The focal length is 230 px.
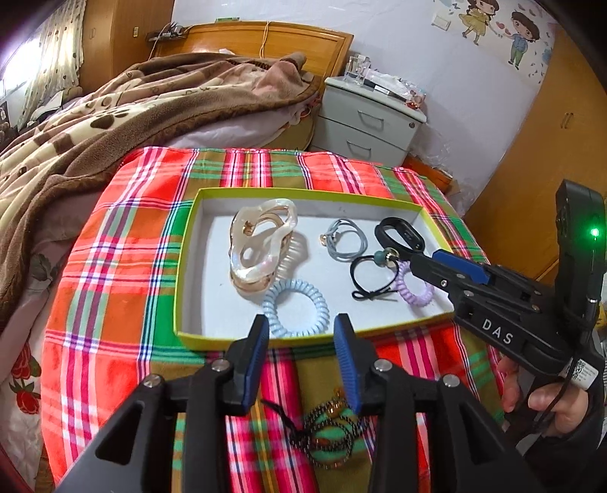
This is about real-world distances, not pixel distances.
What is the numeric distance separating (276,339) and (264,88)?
0.815m

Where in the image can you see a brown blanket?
[114, 114]

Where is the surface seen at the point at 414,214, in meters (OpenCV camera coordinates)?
(0.156, -0.064, 0.289)

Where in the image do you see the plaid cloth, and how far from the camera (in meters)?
[114,265], 0.171 meters

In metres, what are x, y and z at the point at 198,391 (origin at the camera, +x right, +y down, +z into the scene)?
(-0.033, 0.042, 0.061)

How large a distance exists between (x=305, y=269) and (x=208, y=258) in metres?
0.091

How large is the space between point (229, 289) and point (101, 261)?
14.0 centimetres

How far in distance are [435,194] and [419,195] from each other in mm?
64

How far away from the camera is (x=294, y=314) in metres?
0.186

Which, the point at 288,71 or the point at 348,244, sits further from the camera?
the point at 288,71

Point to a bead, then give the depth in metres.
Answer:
[373, 274], 0.230 metres

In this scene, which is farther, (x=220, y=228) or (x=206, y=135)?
(x=206, y=135)

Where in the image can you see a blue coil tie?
(296, 312)

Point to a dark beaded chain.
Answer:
[326, 428]

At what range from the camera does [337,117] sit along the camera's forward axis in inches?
30.58

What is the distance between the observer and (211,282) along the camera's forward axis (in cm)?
18.8

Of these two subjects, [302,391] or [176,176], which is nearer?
[302,391]

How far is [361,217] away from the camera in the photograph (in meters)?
0.280

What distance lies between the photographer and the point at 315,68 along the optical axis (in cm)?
90.0

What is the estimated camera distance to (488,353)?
199 millimetres

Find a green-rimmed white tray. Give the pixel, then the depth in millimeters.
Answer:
(181, 265), 160 millimeters

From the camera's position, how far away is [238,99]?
0.489 m

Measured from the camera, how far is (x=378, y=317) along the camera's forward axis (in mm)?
201
